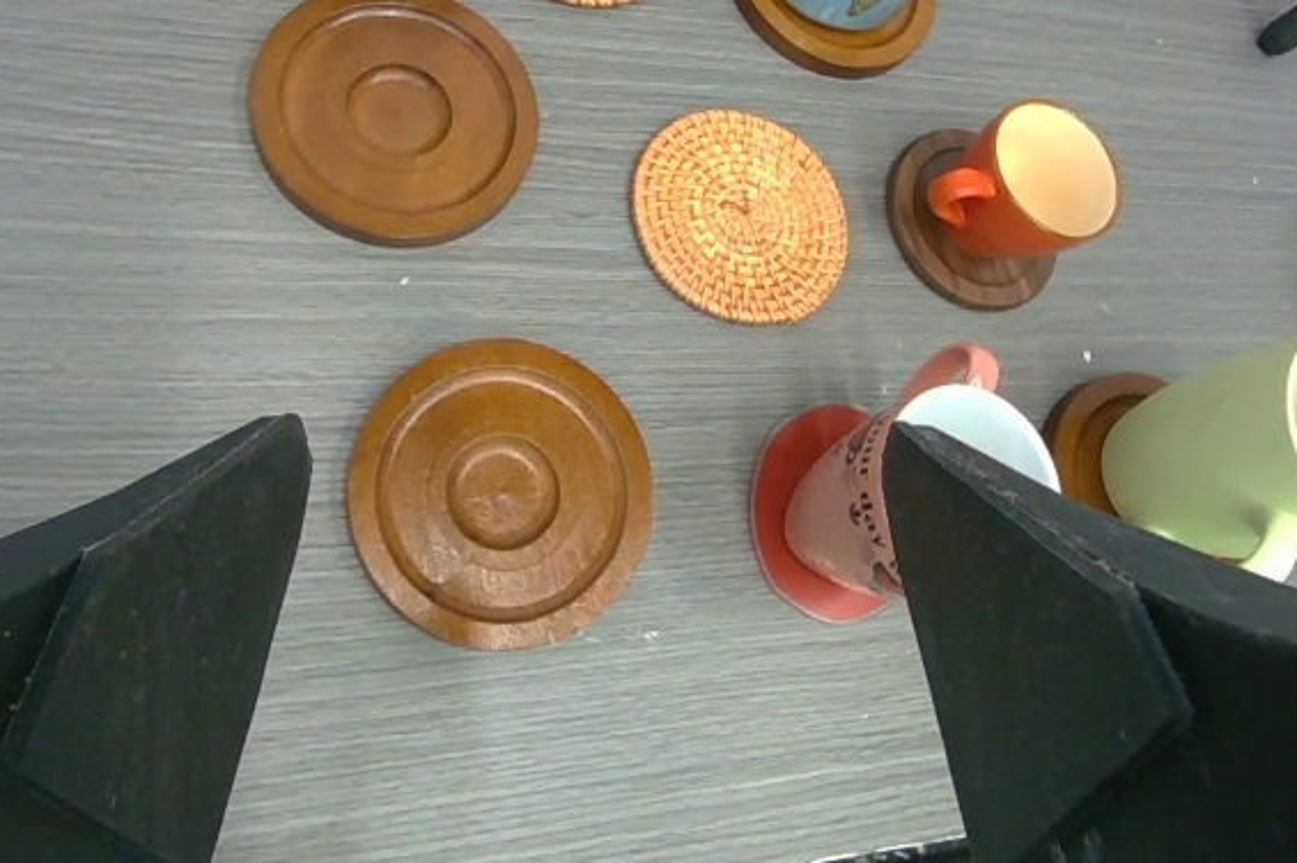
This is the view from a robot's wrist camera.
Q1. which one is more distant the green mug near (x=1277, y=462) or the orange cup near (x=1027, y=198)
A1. The orange cup.

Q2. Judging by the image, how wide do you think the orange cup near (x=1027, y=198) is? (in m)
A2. 0.070 metres.

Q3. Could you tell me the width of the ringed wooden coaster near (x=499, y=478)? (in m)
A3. 0.108 metres.

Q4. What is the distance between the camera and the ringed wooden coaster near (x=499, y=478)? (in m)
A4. 0.353 metres.

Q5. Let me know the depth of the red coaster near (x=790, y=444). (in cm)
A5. 39.5 centimetres.

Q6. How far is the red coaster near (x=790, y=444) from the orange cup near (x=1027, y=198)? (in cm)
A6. 13.7 centimetres.

